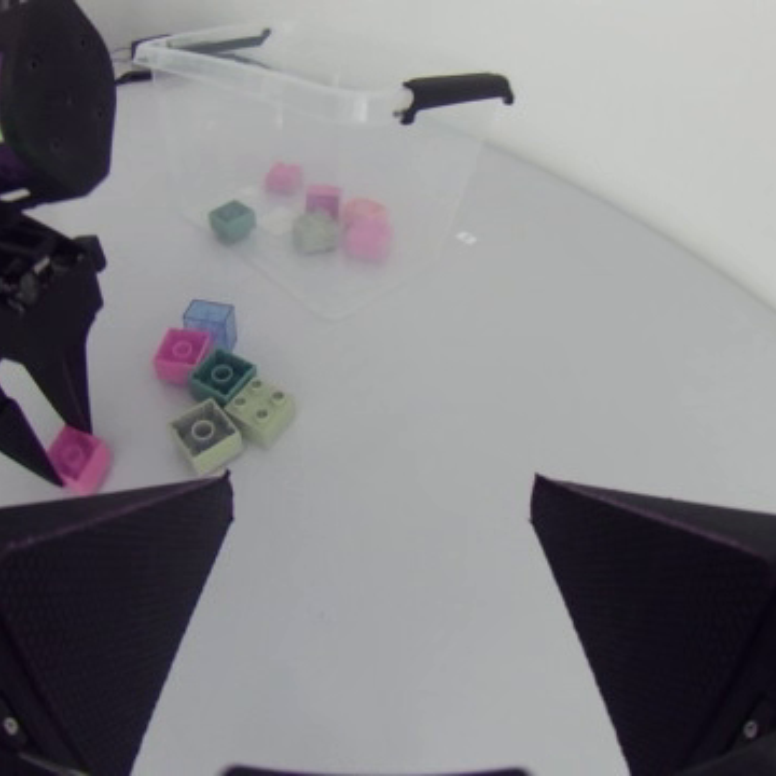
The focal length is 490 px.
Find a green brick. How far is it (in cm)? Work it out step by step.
Position in the image: (261, 408)
Edge pixels: (241, 431), (283, 390)
Size in pixels = sqrt((283 - 241)^2 + (431 - 390)^2) = 59 px
True size: about 3.5 cm
Depth = focal length * true size / size in pixels = 490 * 3.5 / 59 = 29.1 cm
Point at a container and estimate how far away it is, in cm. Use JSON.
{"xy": [324, 121], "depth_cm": 22.5}
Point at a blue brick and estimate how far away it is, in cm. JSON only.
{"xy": [208, 315], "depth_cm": 30.8}
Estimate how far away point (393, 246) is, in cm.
36.2
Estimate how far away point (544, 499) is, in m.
0.10
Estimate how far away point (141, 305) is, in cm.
35.0
